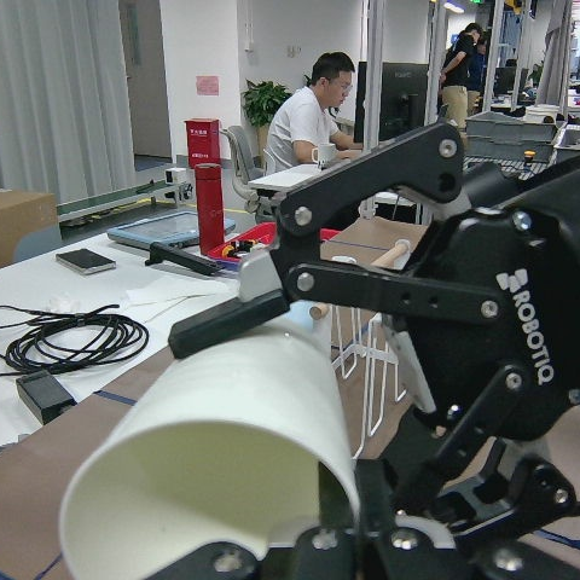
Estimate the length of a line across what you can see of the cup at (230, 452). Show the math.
Physical size ≈ 7.9 cm
Endpoints: (59, 520), (342, 409)
Size in the image = √((342 - 59)² + (520 - 409)²) = 304 px
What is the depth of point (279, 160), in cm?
281.4
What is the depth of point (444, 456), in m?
0.177
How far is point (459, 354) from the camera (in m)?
0.179
